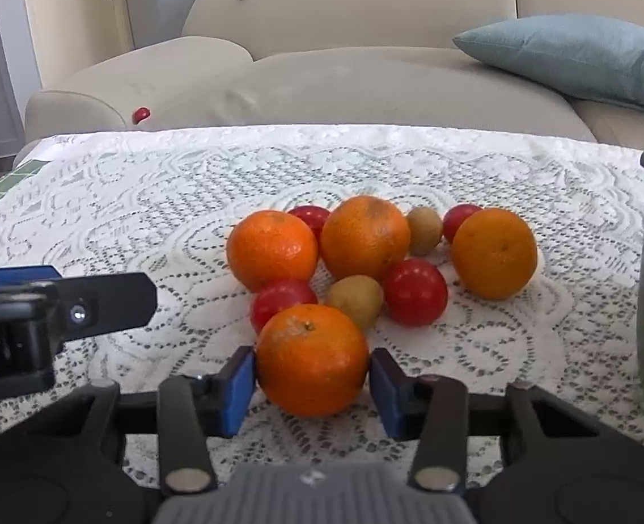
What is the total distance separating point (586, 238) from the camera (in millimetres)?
244

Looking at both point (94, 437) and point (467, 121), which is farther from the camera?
point (467, 121)

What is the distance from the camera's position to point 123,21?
2.339 meters

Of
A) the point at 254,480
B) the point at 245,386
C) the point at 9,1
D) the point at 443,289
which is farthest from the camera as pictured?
the point at 9,1

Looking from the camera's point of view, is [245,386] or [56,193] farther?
[56,193]

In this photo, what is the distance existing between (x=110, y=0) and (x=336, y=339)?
3085 millimetres

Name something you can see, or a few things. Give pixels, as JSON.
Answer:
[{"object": "lace cloth", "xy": [121, 214]}]

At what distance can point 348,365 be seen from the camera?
135mm

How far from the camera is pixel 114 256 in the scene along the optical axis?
0.274 metres

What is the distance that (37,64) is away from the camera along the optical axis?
172.6cm

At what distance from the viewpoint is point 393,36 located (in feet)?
3.307

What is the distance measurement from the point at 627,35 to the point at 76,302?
29.60 inches

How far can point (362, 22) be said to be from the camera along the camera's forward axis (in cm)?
101.6

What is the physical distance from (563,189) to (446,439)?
0.992 feet

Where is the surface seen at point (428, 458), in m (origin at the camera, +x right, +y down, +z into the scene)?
(0.017, 0.032, 0.062)

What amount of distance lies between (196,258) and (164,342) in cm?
7.2

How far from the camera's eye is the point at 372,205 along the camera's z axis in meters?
0.207

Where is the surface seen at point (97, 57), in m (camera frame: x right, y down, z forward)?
(-1.439, -1.309, 2.223)
